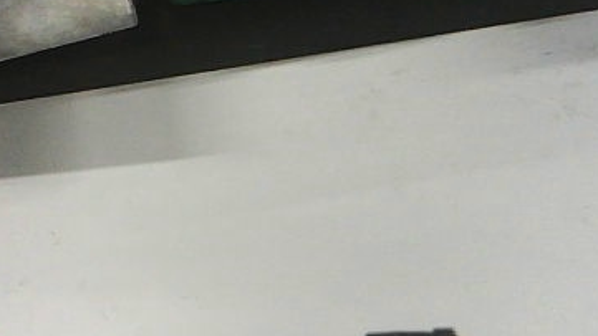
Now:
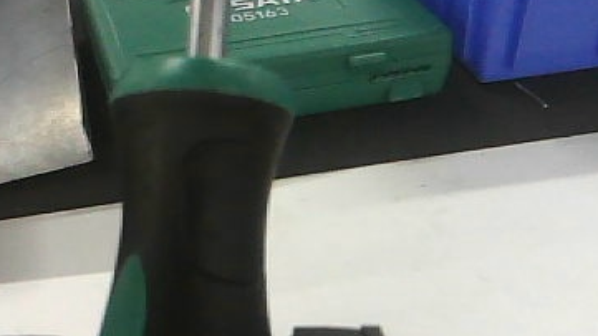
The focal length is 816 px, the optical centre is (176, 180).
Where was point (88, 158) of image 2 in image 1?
[131, 22]
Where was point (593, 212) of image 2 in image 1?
out of view
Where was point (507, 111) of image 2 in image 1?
out of view
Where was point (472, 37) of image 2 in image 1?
out of view
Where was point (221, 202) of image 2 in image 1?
moved
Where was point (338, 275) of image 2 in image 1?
[443, 167]
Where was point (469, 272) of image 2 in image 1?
out of view
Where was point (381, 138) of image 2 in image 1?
out of view
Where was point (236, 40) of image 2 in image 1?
out of view
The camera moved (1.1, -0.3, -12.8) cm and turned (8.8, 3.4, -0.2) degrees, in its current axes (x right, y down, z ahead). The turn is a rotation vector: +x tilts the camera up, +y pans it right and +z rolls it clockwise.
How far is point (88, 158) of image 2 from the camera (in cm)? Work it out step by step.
In image 1: (131, 22)
Lens distortion: small
Corrected for the turn = (131, 22) rotated by (-8.8, -3.4, 0.2) degrees = (84, 149)
Shift in y = 149 - 158 = -9 px, too small to triangulate
Depth by eye ~ 68.2 cm
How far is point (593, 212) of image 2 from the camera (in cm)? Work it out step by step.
In image 1: out of view, so can't triangulate
Depth by eye ~ 72.9 cm
